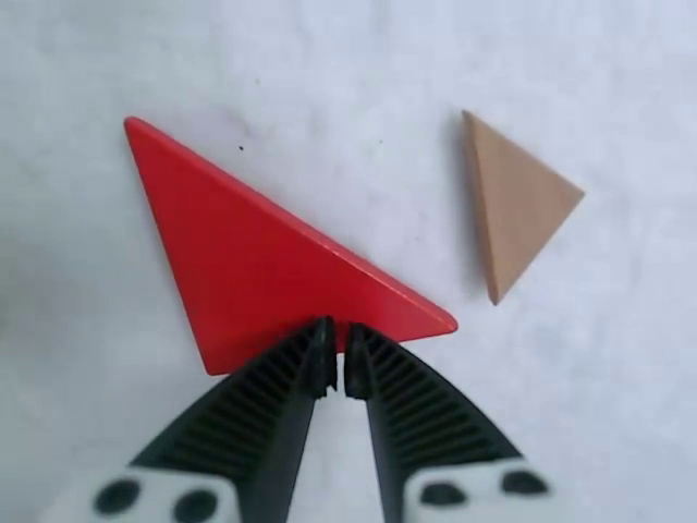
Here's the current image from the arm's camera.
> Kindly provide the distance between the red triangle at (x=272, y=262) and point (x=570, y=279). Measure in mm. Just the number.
76
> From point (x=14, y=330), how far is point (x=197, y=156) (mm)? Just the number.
76
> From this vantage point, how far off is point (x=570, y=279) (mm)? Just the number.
126
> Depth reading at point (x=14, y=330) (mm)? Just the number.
136
